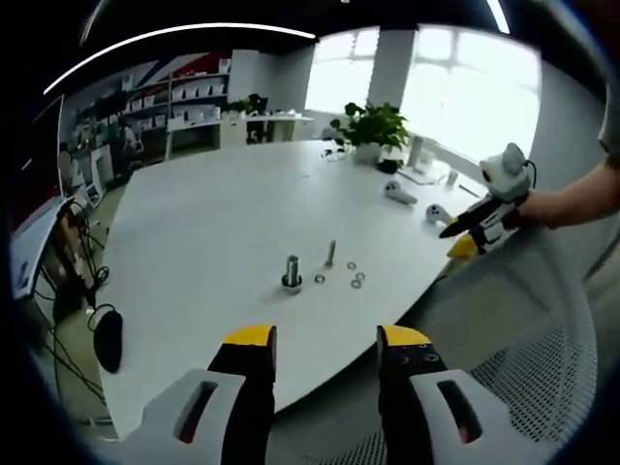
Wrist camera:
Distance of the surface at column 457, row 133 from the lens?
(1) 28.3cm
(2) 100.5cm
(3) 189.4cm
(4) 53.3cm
3
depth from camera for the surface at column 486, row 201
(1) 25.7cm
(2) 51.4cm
1
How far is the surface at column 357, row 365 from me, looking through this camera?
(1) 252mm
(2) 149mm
1
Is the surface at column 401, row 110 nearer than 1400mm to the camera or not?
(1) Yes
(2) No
2
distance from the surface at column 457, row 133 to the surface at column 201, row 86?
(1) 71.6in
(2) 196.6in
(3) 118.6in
2
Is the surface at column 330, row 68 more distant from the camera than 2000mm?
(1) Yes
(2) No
1
